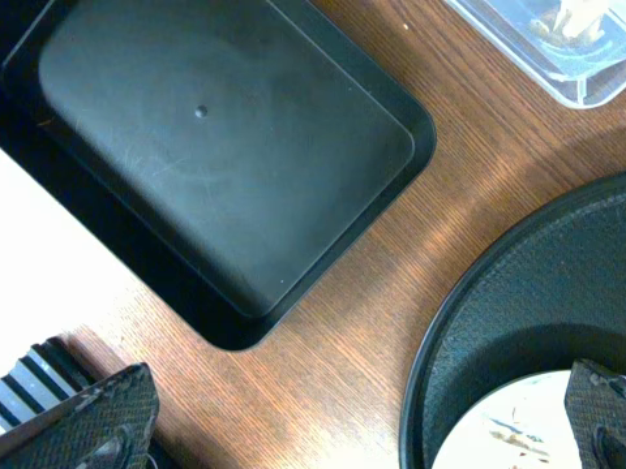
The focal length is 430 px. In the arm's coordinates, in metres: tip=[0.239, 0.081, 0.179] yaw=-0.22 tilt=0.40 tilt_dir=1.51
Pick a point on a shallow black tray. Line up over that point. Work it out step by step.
Shallow black tray: at (605, 282)
Going straight down, the gripper lands at: (381, 267)
Gap right in the picture ≈ 0.146 m
Gap up in the picture ≈ -0.005 m
Picture right, in the arm's axes = (cos(yaw), sin(yaw)) = (cos(-0.22), sin(-0.22)) = (0.976, -0.218)
Picture up, in the arm's axes = (-sin(yaw), cos(yaw)) = (0.218, 0.976)
Move = gap right · picture right + gap up · picture up = 0.146 · (0.976, -0.218) + (-0.005) · (0.218, 0.976) = (0.141, -0.037) m
Target = tip + move = (0.239, 0.081) + (0.141, -0.037) = (0.380, 0.044) m
Distance to move = √(0.141² + (-0.037)²) = 0.146 m
Lined up before the move (within 0.02 m)? 0.146 ≥ 0.02, so no
